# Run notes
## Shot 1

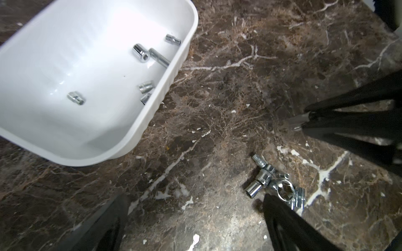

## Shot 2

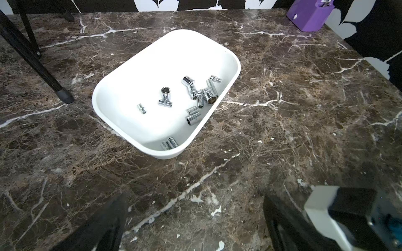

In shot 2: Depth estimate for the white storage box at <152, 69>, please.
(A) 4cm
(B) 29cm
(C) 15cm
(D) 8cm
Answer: B
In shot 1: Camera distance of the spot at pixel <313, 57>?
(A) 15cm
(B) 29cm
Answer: B
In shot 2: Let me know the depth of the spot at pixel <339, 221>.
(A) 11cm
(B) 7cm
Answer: A
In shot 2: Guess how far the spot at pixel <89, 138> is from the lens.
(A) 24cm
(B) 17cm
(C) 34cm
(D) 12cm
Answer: A
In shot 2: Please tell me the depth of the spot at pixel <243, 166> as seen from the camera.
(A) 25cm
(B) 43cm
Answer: A
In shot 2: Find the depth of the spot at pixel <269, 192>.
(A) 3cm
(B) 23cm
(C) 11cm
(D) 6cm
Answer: B
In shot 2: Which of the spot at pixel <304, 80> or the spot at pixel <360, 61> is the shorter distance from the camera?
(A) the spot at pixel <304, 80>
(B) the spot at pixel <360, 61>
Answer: A
